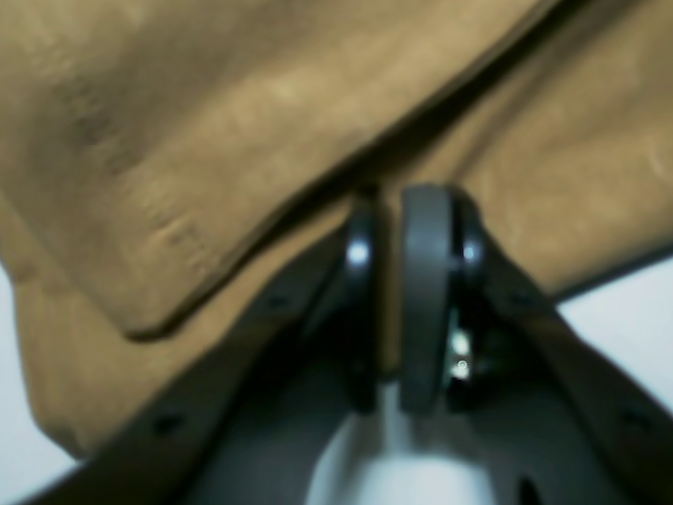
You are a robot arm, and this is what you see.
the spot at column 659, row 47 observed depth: 0.116 m
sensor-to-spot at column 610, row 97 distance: 0.118 m
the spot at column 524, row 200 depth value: 0.119 m
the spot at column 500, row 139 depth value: 0.121 m
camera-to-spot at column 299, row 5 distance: 0.116 m
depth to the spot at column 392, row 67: 0.116 m
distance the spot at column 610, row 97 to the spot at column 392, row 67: 0.050 m
